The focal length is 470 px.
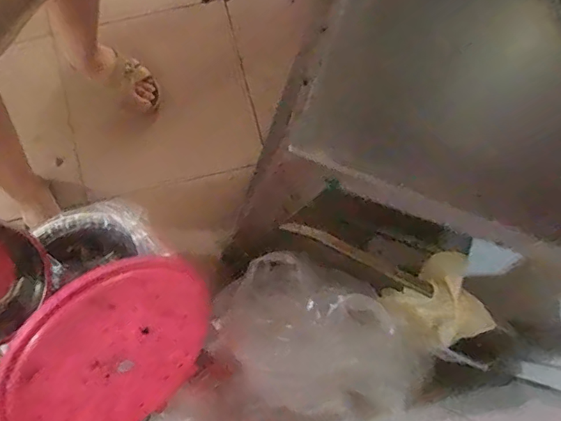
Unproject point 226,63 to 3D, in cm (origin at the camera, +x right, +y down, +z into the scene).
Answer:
(-12.8, -33.6, 107.5)

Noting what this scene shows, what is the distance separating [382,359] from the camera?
23.65 inches

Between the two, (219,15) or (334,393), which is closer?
(334,393)

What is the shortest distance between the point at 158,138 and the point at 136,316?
583mm

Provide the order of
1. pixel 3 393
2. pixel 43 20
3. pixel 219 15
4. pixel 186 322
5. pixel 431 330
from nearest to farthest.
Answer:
pixel 3 393 < pixel 186 322 < pixel 431 330 < pixel 43 20 < pixel 219 15

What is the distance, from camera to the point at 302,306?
1.896 ft

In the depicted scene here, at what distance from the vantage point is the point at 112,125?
3.241 ft

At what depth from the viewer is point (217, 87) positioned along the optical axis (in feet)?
3.50

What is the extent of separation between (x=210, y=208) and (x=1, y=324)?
20.82 inches

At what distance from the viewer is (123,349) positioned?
19.98 inches

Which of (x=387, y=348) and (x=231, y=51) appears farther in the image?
(x=231, y=51)

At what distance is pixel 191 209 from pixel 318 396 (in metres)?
0.51

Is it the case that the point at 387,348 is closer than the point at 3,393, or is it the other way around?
the point at 3,393

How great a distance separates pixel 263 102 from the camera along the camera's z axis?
1.06 meters

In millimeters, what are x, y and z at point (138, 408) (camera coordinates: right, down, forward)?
(-185, 258, 587)

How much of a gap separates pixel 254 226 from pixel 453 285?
43.2 centimetres

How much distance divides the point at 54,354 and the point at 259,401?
274 millimetres

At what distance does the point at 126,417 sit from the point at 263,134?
663 mm

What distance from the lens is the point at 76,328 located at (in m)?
0.45

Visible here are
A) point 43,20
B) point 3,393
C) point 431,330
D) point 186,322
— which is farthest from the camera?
point 43,20

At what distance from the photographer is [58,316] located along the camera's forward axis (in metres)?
0.43

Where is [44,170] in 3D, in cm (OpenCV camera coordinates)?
(-51.0, -8.8, 95.3)

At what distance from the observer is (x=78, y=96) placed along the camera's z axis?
0.98 m
